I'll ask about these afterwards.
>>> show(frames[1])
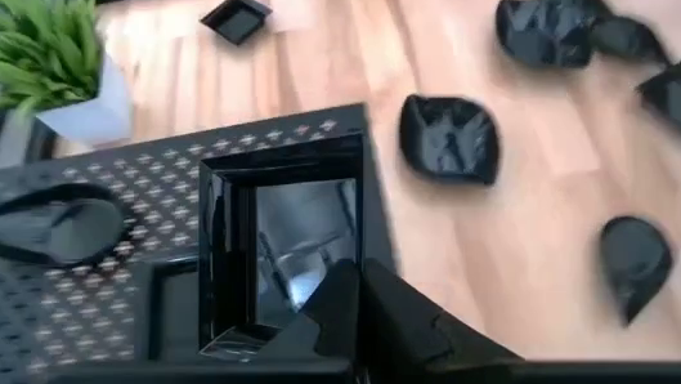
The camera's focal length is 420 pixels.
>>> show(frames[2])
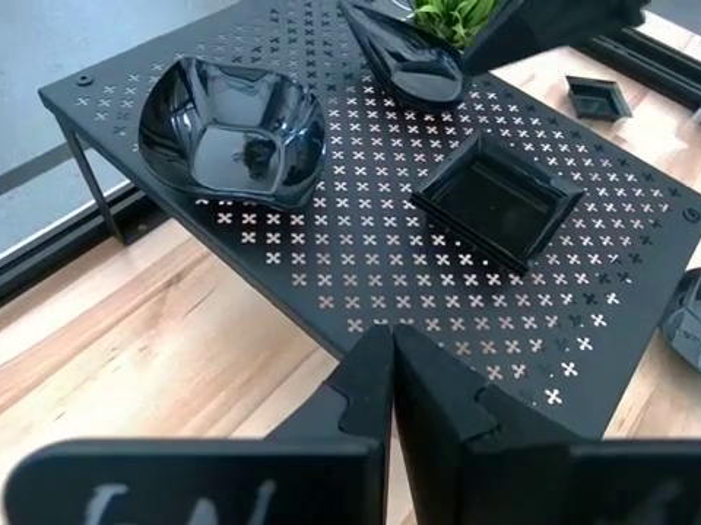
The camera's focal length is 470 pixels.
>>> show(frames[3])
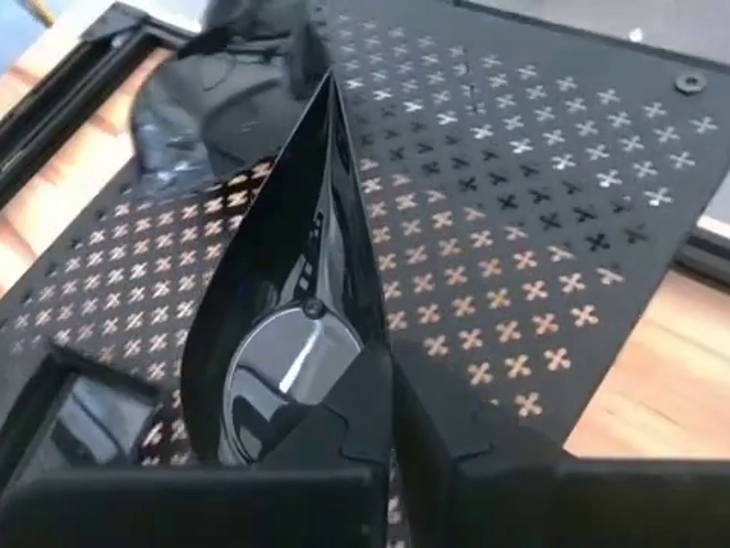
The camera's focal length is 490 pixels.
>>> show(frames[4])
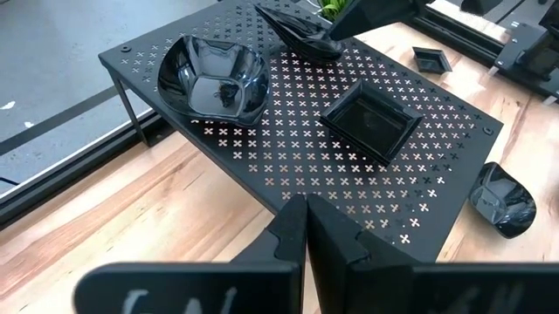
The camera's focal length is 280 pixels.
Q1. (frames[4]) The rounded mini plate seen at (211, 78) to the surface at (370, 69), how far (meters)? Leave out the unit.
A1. 0.160

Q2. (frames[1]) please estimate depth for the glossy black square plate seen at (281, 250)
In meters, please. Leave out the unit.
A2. 0.132

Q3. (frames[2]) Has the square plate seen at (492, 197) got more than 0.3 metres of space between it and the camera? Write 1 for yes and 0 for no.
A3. 0

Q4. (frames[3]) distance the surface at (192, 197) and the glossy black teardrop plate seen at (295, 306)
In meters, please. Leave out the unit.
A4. 0.114

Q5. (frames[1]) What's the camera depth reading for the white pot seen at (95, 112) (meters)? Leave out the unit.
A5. 0.379

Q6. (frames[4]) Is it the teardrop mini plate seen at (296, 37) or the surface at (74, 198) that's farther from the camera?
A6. surface at (74, 198)

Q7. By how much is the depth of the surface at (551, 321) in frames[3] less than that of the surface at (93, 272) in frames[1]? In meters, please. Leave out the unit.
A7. 0.062

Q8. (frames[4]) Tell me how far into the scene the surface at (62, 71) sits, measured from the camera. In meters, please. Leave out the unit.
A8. 1.543

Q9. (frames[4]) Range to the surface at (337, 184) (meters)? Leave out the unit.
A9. 0.210

